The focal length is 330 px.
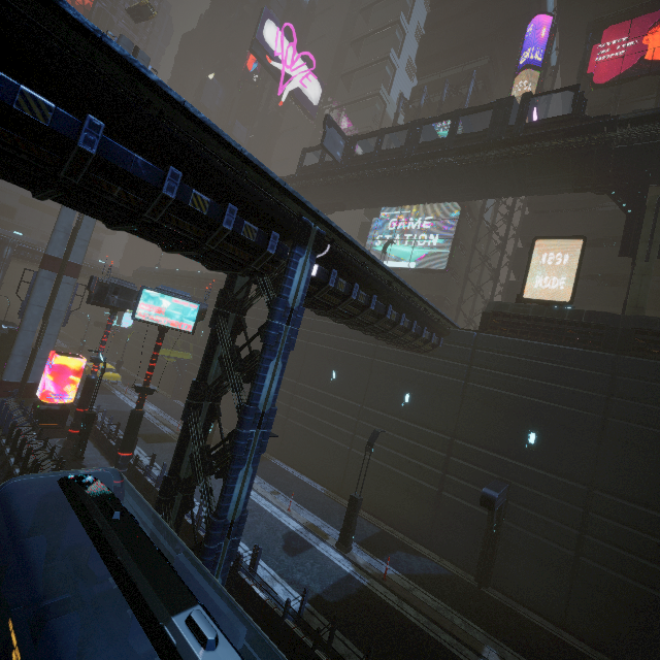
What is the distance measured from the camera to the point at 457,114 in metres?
22.9

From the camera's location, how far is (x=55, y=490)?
681cm

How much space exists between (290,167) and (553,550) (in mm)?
59022

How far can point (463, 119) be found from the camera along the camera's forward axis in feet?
79.4

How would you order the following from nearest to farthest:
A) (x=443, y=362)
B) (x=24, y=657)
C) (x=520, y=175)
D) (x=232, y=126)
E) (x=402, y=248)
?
(x=24, y=657) → (x=443, y=362) → (x=520, y=175) → (x=402, y=248) → (x=232, y=126)

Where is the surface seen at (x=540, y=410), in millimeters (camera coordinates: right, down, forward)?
(10155, 3898, 15891)

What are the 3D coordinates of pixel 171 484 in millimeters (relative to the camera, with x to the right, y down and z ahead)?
(-4816, 4690, 10039)

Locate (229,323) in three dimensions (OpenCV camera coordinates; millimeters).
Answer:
(-3347, -223, 10984)

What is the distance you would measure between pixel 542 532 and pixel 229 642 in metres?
16.4

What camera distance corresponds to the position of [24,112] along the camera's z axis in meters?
4.68

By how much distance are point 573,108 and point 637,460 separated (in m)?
18.6

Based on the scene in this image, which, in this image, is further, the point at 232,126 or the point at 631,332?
the point at 232,126

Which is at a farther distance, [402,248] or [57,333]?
[402,248]

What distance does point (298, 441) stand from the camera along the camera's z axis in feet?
79.5

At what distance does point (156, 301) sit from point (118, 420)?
14589mm

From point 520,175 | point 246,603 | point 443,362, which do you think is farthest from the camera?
point 520,175

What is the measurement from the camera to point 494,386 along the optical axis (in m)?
17.3

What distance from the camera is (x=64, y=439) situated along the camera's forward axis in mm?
18203

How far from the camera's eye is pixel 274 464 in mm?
23641

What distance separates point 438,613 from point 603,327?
14.4 meters

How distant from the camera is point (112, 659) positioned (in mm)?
5152

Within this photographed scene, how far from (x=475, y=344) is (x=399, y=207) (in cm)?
2255
